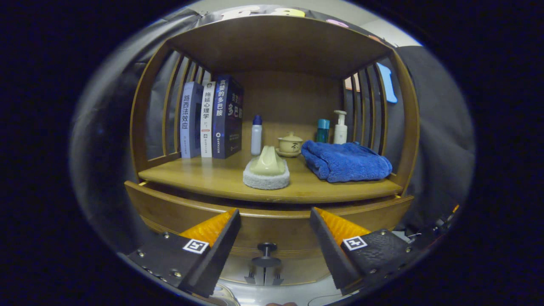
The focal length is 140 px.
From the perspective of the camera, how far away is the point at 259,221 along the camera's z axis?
5.52 inches

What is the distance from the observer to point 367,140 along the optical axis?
33.6cm

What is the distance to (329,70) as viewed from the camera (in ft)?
1.24

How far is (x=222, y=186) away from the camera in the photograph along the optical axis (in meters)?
0.20

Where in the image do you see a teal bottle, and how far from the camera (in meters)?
(322, 130), 0.421 meters

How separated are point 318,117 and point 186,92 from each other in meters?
0.46

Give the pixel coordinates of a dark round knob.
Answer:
[266, 247]

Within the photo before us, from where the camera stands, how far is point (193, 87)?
284mm

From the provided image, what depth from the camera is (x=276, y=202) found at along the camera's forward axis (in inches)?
7.20

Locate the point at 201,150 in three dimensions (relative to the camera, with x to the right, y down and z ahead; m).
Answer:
(-0.212, -0.026, 0.354)

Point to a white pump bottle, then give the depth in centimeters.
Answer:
(340, 127), 41.6 centimeters

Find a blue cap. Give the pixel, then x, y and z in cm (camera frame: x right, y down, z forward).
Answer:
(257,120), at (-5.5, -13.2, 40.3)

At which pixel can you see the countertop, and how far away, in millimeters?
[212,176], 231 millimeters

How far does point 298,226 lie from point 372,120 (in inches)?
13.70

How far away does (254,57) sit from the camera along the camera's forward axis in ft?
1.07

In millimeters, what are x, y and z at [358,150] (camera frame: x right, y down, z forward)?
(212, -25, 315)

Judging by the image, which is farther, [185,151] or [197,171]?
[185,151]

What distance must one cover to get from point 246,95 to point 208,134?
0.24 meters

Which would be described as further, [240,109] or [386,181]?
[240,109]

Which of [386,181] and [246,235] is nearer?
[246,235]

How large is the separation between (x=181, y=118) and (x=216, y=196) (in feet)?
0.93

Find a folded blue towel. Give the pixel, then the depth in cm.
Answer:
(345, 160), 22.3 cm

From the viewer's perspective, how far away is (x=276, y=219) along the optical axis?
140 millimetres
